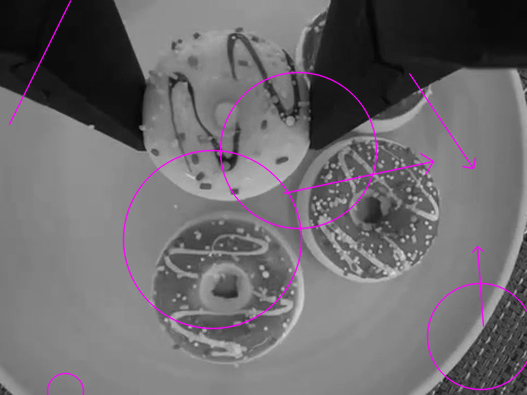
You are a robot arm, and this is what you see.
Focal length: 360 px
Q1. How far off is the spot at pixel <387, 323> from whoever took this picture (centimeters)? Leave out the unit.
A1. 11.8

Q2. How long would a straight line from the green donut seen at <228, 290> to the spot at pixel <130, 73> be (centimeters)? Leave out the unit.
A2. 7.0

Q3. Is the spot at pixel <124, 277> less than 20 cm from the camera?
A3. Yes.

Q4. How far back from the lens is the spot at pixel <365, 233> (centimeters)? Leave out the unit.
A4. 11.5

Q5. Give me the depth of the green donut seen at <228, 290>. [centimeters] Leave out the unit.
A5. 11.5

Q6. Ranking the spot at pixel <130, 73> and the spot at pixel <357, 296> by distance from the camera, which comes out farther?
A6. spot at pixel <357, 296>

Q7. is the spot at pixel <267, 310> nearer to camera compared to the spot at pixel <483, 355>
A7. Yes.

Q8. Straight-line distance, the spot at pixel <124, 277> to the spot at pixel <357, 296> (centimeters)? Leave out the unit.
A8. 8.1

